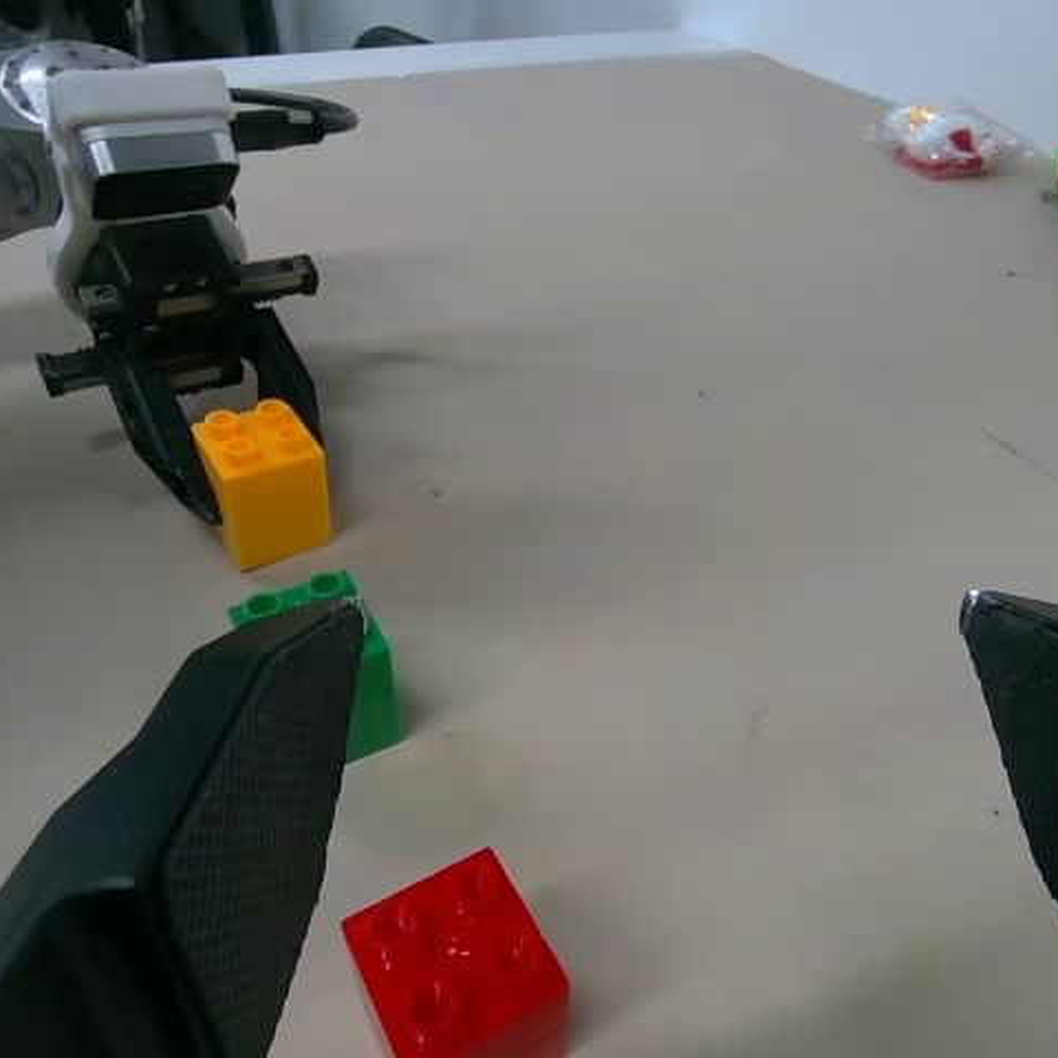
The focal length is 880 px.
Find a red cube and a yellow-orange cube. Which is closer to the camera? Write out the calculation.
Red cube: pixel (463, 979), depth ~ 15.1 cm
Yellow-orange cube: pixel (267, 468), depth ~ 25.1 cm
Comparison: 15.1 < 25.1
Closer to the camera: red cube
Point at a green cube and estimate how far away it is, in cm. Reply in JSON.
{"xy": [375, 728], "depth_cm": 21.4}
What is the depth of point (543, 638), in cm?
25.2
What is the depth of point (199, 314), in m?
0.30
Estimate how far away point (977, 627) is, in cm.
9.7
